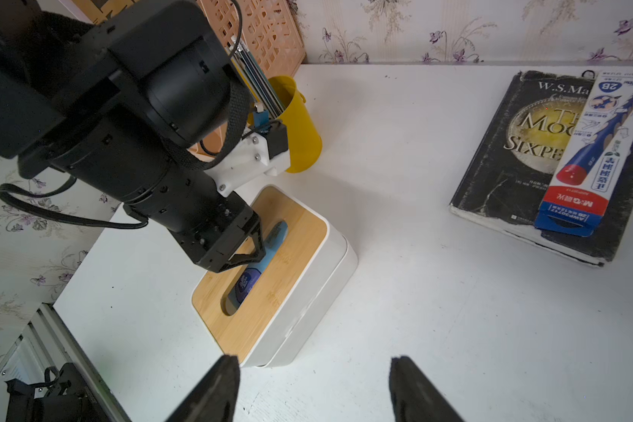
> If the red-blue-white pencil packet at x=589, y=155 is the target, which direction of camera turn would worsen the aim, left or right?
Left.
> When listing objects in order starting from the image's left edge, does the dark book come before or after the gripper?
After.
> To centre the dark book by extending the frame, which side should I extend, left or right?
Right.
